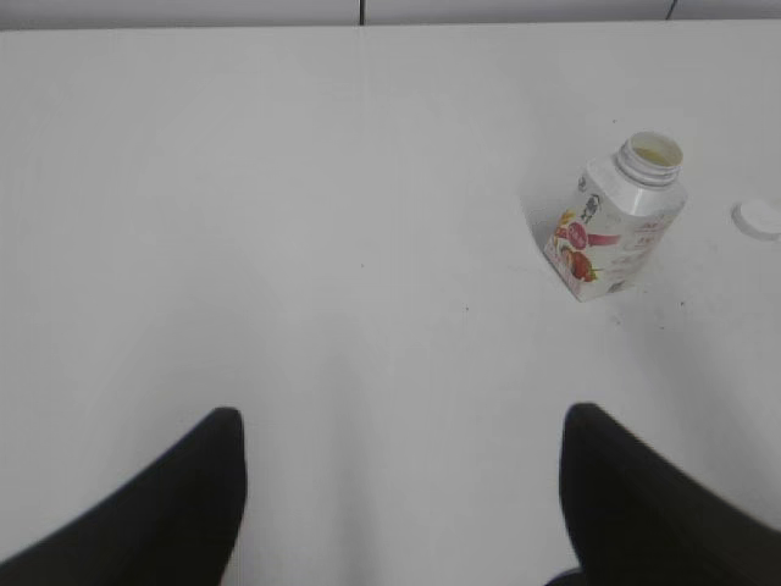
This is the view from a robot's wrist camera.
The bottle located at (630, 195): left or right of the hand? Reply in plain English. -> Right, as far as I can tell.
Looking down the gripper's axis, how far ahead of the tips is the bottle located at (630, 195)? (in centimetres) Reply in plain English. -> Close to 23.7 centimetres.
